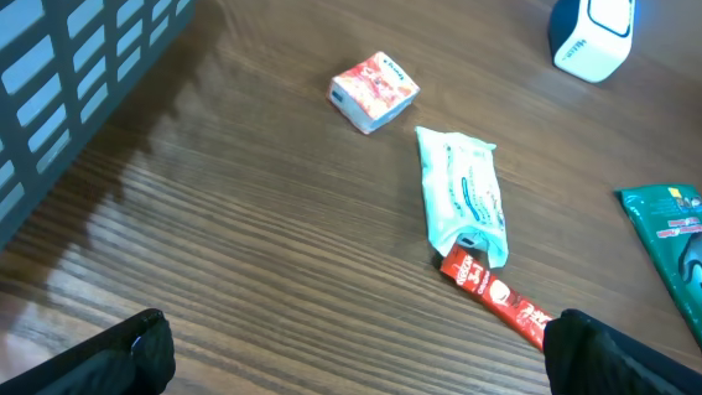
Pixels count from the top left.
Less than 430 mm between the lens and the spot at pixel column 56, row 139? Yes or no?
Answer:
yes
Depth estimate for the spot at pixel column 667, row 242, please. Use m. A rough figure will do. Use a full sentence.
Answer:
The estimated depth of the spot at pixel column 667, row 242 from the camera is 0.42 m.
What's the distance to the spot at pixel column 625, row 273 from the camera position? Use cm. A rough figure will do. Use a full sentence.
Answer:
From the lens, the spot at pixel column 625, row 273 is about 40 cm away.
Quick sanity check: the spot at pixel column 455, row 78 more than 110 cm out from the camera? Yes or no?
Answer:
no
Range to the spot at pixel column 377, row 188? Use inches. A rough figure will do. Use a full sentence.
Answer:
The spot at pixel column 377, row 188 is at a depth of 13 in.
